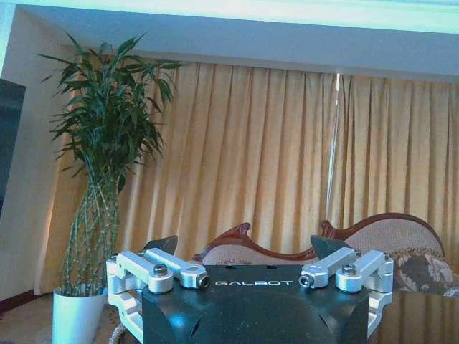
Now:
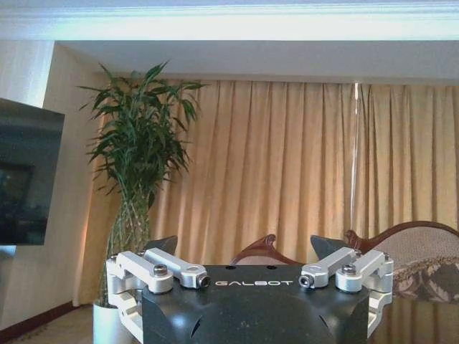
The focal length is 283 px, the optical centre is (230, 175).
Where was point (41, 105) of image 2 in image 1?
[0, 75]
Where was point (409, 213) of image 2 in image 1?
[383, 204]
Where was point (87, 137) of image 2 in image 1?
[50, 113]
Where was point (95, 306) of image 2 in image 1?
[56, 295]
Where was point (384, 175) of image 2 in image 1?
[360, 167]
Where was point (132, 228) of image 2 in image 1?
[98, 212]
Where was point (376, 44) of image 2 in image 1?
[360, 32]
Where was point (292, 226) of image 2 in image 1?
[268, 215]
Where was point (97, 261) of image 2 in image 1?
[61, 248]
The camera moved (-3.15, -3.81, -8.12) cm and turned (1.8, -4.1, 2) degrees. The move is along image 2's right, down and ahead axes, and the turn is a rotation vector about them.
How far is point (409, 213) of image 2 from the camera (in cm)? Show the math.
Match in image 1: (383, 204)
Lens distortion: small
With the camera's turn undone = (383, 204) rotated by (-1.8, 4.1, -2) degrees = (412, 208)
Disparity in y = 208 - 213 = -5 px, too small to triangulate
Depth ~ 247.2 cm
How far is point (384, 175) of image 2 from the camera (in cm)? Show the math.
Match in image 1: (360, 167)
Lens distortion: small
With the camera's turn undone = (360, 167) rotated by (-1.8, 4.1, -2) degrees = (385, 171)
Disparity in y = 171 - 175 = -4 px, too small to triangulate
Depth ~ 255.4 cm
